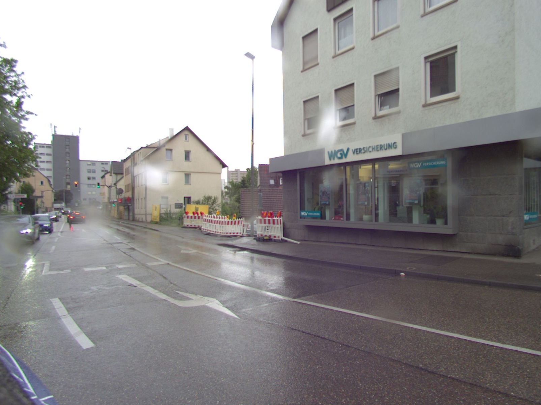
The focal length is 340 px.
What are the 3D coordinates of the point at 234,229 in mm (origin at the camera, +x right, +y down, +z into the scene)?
(-2114, 1570, 20076)

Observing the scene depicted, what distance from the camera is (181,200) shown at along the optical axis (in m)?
42.8

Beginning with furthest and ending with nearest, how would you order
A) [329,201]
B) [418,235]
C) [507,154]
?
[329,201] > [418,235] > [507,154]

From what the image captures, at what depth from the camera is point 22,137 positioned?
24.2m

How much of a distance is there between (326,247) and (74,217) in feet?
140

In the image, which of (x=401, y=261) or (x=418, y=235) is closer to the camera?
(x=401, y=261)

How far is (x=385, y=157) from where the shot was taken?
10.9m

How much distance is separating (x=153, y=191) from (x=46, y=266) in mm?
32163

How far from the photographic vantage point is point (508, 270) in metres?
7.34

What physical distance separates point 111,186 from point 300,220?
65461 millimetres

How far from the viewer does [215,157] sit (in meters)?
44.9

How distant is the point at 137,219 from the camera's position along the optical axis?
46.7 m

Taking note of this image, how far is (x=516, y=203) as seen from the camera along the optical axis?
8.30 m

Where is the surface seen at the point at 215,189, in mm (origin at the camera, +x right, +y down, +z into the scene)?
(-7230, -1686, 45210)

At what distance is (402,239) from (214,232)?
13871mm

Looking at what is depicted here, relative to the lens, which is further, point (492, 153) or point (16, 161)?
point (16, 161)

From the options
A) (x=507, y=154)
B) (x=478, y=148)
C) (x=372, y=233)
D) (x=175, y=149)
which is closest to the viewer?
(x=507, y=154)

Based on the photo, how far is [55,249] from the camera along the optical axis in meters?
14.9

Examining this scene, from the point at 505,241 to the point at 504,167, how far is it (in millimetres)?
1871

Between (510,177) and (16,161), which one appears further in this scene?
(16,161)

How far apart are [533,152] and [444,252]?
419cm

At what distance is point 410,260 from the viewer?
9.77 meters

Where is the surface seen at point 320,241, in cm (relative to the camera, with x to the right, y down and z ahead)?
(210, 160, 1403)
